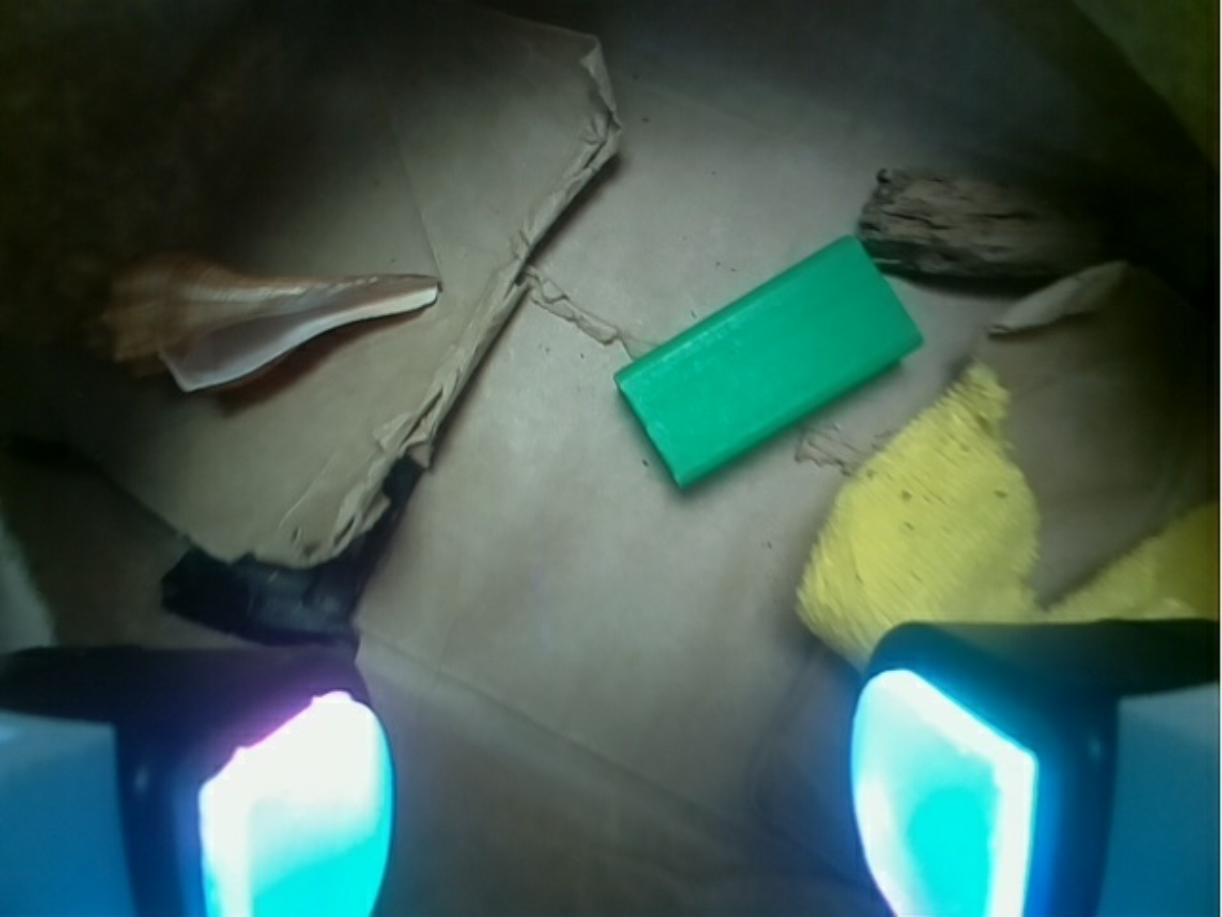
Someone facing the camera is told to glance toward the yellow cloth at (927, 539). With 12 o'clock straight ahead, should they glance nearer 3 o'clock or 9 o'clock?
9 o'clock.

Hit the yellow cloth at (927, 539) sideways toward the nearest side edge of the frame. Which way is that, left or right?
Right.

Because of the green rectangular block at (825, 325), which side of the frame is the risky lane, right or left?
Right.

